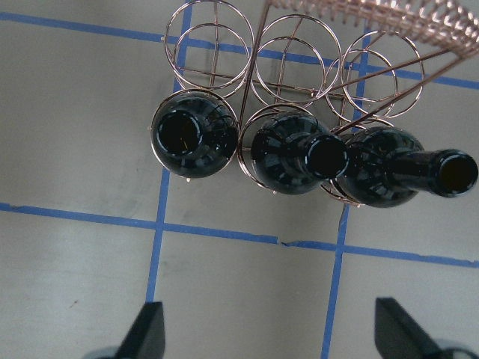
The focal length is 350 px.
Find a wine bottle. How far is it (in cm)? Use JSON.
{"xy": [390, 167], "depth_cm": 26.5}
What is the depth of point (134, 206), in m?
0.443
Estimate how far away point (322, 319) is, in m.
0.456
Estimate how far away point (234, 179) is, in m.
0.448
